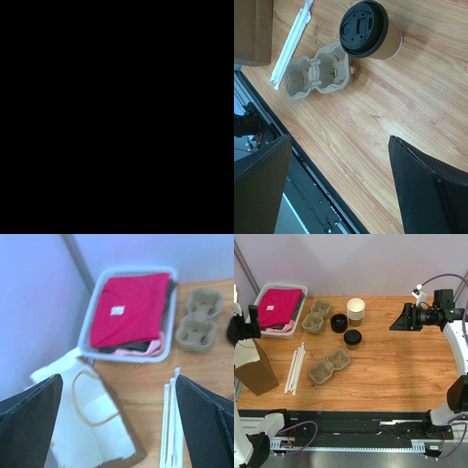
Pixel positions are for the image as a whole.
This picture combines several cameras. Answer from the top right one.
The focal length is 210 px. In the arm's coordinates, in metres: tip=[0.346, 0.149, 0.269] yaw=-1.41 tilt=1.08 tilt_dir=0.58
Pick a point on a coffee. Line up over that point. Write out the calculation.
Coffee: pixel (369, 30)
Where the gripper would land: (434, 132)
Offset right in the image ≈ -0.058 m
Offset up in the image ≈ 0.152 m
Image right, in the arm's axes = (cos(yaw), sin(yaw)) = (cos(-1.41), sin(-1.41)) = (0.160, -0.987)
Image up, in the arm's axes = (-sin(yaw), cos(yaw)) = (0.987, 0.160)
Move = offset right × image right + offset up × image up = -0.058 × (0.160, -0.987) + 0.152 × (0.987, 0.160) = (0.141, 0.082) m
Target = tip + move = (0.346, 0.149) + (0.141, 0.082) = (0.487, 0.231) m
Distance to move = √(0.141² + 0.082²) = 0.163 m
Lined up to begin with (within 0.02 m)? 0.163 ≥ 0.02, so no
